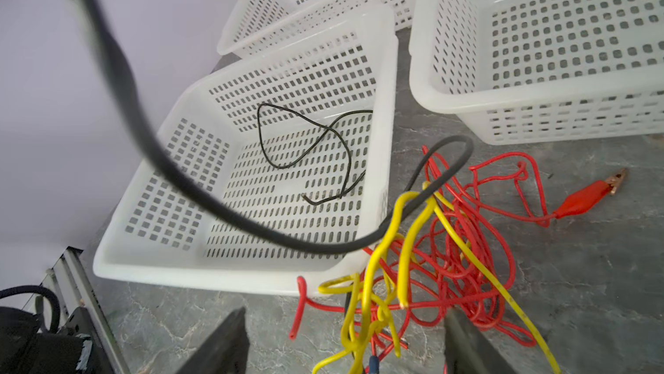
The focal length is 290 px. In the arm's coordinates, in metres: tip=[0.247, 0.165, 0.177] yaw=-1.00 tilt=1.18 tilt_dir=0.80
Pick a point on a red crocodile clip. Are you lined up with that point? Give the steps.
Red crocodile clip: pixel (586, 195)
Spot straight below the gripper: (454, 364)
Gap right in the image ≈ 0.119 m
Gap up in the image ≈ 0.092 m
Image right, in the arm's axes = (cos(yaw), sin(yaw)) = (cos(-1.00), sin(-1.00)) = (0.540, -0.841)
Image up, in the arm's axes = (-sin(yaw), cos(yaw)) = (0.841, 0.540)
Move = gap right × image right + gap up × image up = 0.119 × (0.540, -0.841) + 0.092 × (0.841, 0.540) = (0.142, -0.050) m
Target = tip + move = (0.247, 0.165) + (0.142, -0.050) = (0.389, 0.115) m
Length of the move = √(0.142² + (-0.050)²) = 0.151 m
Lined up (within 0.02 m)? 0.151 ≥ 0.02, so no
